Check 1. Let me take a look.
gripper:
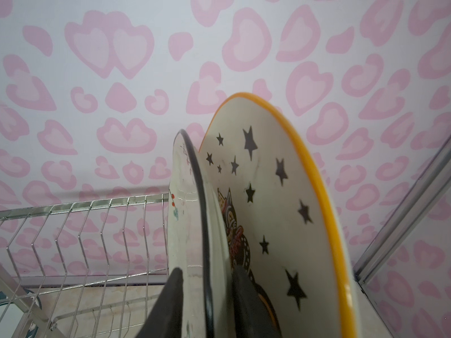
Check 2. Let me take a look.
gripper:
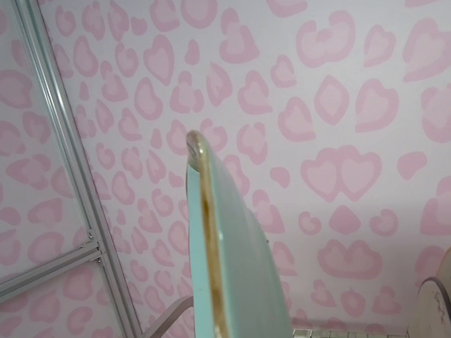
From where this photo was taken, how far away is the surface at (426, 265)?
35.9 centimeters
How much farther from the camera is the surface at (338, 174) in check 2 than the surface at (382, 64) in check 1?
10.1 centimeters
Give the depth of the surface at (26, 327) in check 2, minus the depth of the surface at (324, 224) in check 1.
59.8 centimeters
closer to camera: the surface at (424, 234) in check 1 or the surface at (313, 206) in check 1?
the surface at (313, 206) in check 1
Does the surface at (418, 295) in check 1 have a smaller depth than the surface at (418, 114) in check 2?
no
